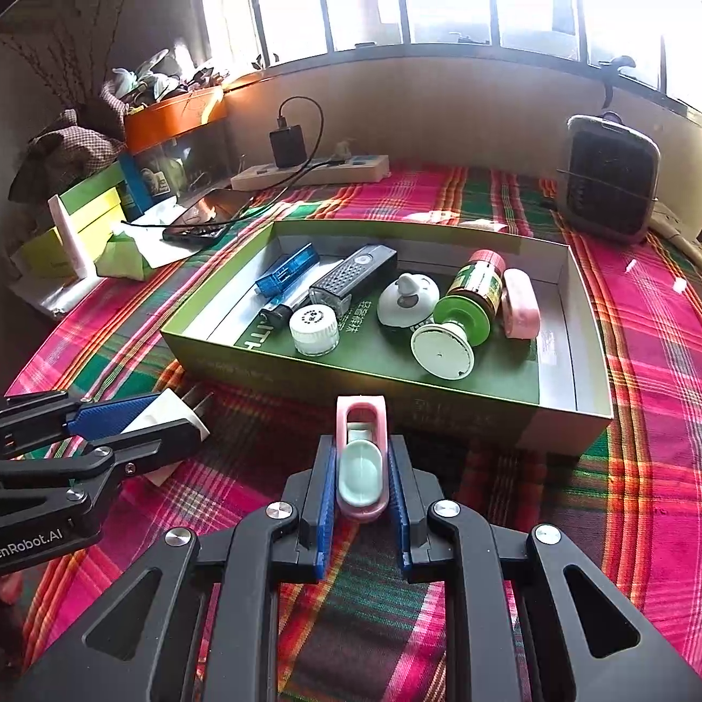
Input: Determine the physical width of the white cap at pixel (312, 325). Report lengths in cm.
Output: Measured across, the white cap at pixel (312, 325) comes to 2.6 centimeters.
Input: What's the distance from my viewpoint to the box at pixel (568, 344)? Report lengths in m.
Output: Looking through the camera, the box at pixel (568, 344) is about 0.179 meters away.
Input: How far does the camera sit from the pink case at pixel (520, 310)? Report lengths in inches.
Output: From the viewpoint of this photo, the pink case at pixel (520, 310) is 6.8 inches away.
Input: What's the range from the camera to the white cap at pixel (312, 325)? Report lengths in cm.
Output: The distance between the lens and the white cap at pixel (312, 325) is 18.6 centimeters.
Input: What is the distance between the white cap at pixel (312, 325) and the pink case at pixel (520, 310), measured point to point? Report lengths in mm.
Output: Between the white cap at pixel (312, 325) and the pink case at pixel (520, 310), the distance is 119 millimeters.
